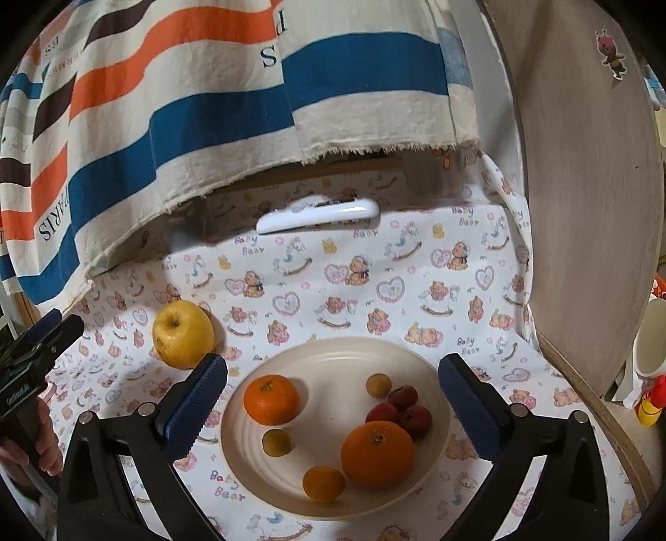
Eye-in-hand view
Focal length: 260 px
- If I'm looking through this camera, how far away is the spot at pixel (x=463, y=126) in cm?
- 17.9 cm
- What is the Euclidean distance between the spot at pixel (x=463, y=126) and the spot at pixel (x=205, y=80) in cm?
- 26.6 cm
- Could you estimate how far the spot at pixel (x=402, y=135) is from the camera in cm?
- 19.0 cm
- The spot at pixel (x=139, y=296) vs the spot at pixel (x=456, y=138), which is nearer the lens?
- The spot at pixel (x=456, y=138)
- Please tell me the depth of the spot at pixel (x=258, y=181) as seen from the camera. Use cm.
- 40.1 cm
